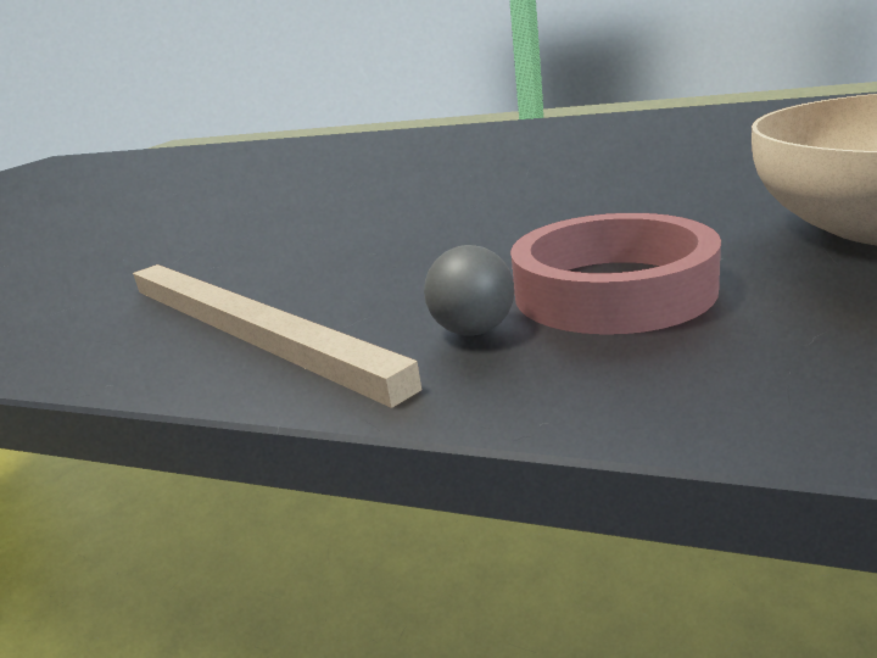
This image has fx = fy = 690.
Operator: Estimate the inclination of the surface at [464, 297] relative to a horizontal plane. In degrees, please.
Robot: About 77°.
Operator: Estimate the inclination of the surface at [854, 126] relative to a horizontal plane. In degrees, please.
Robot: About 76°.
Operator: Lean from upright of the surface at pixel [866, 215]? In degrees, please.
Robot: About 34°.
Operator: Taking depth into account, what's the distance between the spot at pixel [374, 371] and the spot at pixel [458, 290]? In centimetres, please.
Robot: About 5.1 centimeters.
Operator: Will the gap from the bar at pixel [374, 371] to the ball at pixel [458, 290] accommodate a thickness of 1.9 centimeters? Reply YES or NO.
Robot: YES.
